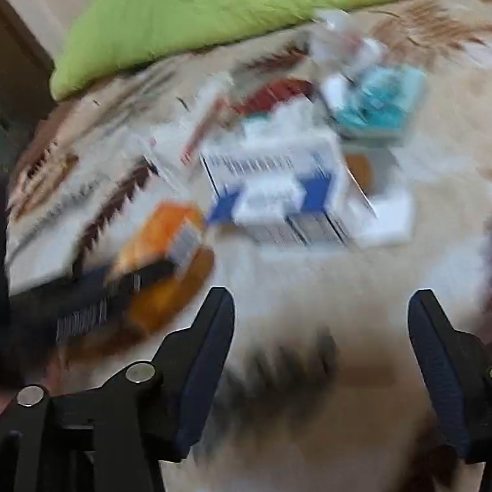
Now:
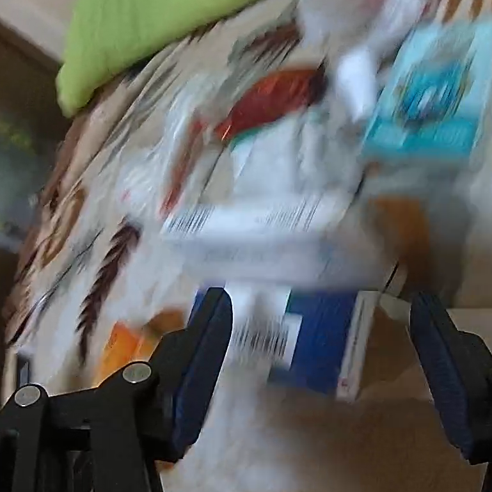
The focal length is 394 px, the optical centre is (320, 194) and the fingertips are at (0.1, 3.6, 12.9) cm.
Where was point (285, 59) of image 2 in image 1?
[284, 75]
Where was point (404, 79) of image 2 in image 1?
[364, 91]
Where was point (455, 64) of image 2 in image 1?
[395, 85]
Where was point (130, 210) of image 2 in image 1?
[155, 153]
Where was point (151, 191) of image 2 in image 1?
[178, 139]
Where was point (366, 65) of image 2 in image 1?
[342, 83]
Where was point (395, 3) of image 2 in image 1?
[367, 50]
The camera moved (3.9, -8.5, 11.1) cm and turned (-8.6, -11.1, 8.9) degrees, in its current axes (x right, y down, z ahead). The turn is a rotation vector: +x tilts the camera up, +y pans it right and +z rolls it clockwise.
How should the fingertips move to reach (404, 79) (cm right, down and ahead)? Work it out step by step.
Same point in image 1: (364, 91)
Lens distortion: small
Without the rotation = (364, 91) rotated by (8.6, 11.1, -8.9) degrees = (425, 7)
Disparity in y = 7 − 79 = -72 px
Pixels from centre = 7 − 194 = -187 px
Depth = (focal length × move down − pixels from centre × move ahead) / disparity = (394 × (-8.5) − (-187) × 11.1) / (-72) = (-3349 − (-2075.7)) / (-72) = -1273.3 / (-72) = 17.7 cm
Right of the camera ≈ 3.9 cm
Down from the camera ≈ -5.4 cm
From the fingertips = (right, down, depth) − fingertips = (3.9, -5.4, 17.7) − (0.1, 3.6, 12.9) = (3.8, -9.0, 4.8) cm
Between the fingers? no
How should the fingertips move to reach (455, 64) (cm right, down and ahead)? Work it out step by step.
Same point in image 1: (395, 85)
Lens distortion: large, but it mostly cancels out here
Without the rotation = (395, 85) rotated by (8.6, 11.1, -8.9) degrees = (460, -8)
Disparity in y = -8 − 64 = -72 px
Pixels from centre = -8 − 194 = -202 px
Depth = (focal length × move down − pixels from centre × move ahead) / disparity = (394 × (-8.5) − (-202) × 11.1) / (-72) = (-3349 − (-2242.2)) / (-72) = -1106.8 / (-72) = 15.4 cm
Right of the camera ≈ 5.7 cm
Down from the camera ≈ -5.5 cm
From the fingertips = (right, down, depth) − fingertips = (5.7, -5.5, 15.4) − (0.1, 3.6, 12.9) = (5.6, -9.1, 2.5) cm
Between the fingers? no
